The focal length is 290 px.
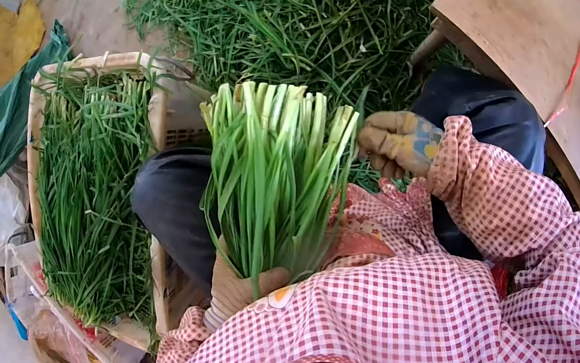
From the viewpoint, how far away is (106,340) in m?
0.677

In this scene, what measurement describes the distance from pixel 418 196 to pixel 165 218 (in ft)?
1.193

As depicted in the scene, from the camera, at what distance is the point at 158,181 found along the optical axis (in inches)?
14.03

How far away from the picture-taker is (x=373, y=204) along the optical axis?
0.451 m

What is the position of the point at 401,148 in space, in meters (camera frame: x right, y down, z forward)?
(0.117, -0.034, 0.280)

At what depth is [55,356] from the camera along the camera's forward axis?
0.603 metres

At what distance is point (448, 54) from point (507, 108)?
46.8cm

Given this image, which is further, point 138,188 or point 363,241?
point 138,188

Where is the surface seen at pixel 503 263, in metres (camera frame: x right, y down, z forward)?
(0.268, 0.104, 0.272)

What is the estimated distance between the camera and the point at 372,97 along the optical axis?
2.155 feet

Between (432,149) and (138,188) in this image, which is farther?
(138,188)

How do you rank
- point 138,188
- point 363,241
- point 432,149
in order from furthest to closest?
point 138,188 > point 363,241 > point 432,149

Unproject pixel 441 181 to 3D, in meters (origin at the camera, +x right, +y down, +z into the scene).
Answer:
(0.156, 0.001, 0.264)

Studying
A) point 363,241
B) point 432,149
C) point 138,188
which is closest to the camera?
point 432,149

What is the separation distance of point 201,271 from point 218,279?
6.9 centimetres

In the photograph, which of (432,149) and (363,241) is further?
(363,241)

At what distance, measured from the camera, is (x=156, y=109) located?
43.8 cm

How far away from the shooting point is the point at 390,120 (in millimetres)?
296

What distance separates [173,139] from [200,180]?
235 millimetres

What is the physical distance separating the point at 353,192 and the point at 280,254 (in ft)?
1.040

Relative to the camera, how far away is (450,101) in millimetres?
419

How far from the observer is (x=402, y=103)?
697mm

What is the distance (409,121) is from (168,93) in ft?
1.271
